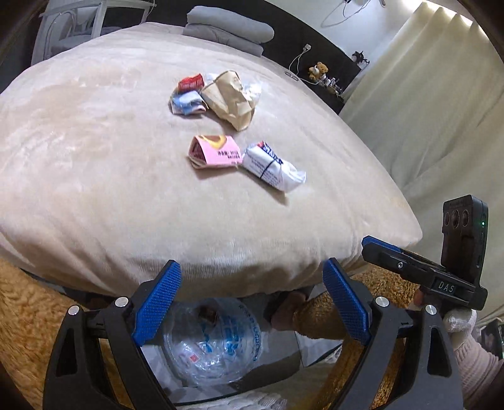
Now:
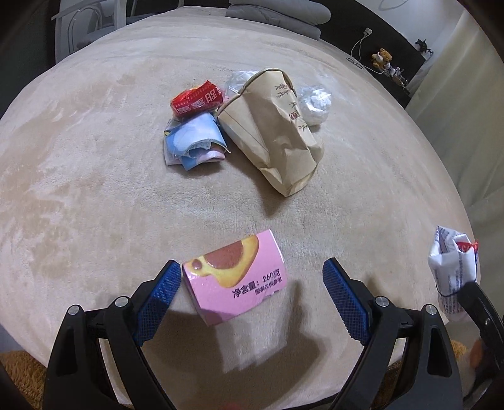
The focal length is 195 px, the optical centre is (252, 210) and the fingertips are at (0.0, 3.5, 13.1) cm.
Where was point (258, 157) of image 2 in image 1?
[222, 110]
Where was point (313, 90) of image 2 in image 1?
[250, 85]
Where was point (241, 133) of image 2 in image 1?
[214, 99]
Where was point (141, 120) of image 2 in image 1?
[152, 93]
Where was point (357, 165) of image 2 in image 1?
[278, 124]
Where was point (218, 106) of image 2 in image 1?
[201, 87]
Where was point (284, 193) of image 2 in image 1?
[236, 127]
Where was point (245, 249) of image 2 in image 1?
[220, 138]
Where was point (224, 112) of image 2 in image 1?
[205, 90]
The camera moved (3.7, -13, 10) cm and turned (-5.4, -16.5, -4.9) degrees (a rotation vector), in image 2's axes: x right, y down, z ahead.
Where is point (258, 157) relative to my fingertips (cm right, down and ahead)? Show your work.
Match in image 1: (222, 110)
Lens distortion: too large to triangulate
Depth ~ 14.0 cm
Right of the camera = (x - centre x) * depth / focal length = (258 - 252) * 14.0 / 195 = 0.4 cm
Down from the camera = (y - centre y) * depth / focal length = (157 - 210) * 14.0 / 195 = -3.8 cm
From the fingertips = (right, down, depth) - fingertips = (0.4, -3.8, 14.0) - (0.0, 3.5, 13.1) = (0.4, -7.3, 0.9) cm
Is that point where the fingertips would close? no
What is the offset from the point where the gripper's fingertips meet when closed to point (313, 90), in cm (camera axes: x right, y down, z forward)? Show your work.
Match in image 1: (250, 85)
Lens distortion: too large to triangulate
Depth ~ 17.8 cm
Right of the camera ~ 6.7 cm
Down from the camera ~ -13.3 cm
From the fingertips = (right, down, depth) - fingertips = (6.7, -13.3, 17.8) - (0.0, 3.5, 13.1) = (6.7, -16.8, 4.7) cm
Is that point where the fingertips would close? no
